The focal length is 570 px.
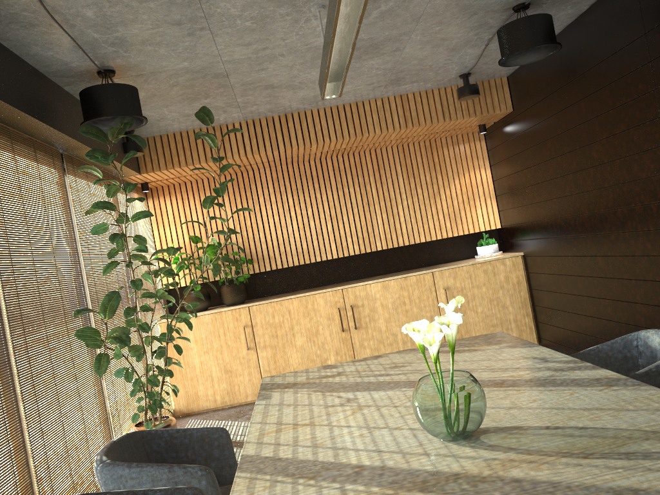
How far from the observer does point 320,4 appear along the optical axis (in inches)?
160

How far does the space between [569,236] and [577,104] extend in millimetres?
1462

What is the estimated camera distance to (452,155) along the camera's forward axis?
822cm

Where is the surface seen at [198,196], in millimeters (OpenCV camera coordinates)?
(-1843, -708, 7994)

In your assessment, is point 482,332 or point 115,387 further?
point 482,332

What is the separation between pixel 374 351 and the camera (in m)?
7.50

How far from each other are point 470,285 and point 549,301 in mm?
1003

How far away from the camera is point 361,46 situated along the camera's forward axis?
5078mm

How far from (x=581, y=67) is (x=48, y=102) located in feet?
15.5

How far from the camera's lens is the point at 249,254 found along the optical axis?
26.3ft

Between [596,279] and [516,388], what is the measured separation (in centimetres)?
360

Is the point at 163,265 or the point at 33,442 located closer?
the point at 33,442

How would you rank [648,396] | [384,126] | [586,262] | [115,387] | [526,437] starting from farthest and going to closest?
[384,126] → [586,262] → [115,387] → [648,396] → [526,437]

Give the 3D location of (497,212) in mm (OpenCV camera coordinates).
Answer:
(2422, -507, 8246)

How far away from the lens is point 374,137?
7.21m

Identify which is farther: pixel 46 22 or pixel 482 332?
pixel 482 332

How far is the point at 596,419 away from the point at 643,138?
10.9 ft

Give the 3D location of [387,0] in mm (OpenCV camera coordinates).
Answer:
(421, -1819, 4218)

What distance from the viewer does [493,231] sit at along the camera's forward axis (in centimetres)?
844

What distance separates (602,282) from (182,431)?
4387 millimetres

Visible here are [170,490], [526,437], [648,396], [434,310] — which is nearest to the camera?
[526,437]

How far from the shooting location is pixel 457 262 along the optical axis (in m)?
8.17

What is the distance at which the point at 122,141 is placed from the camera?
6310mm
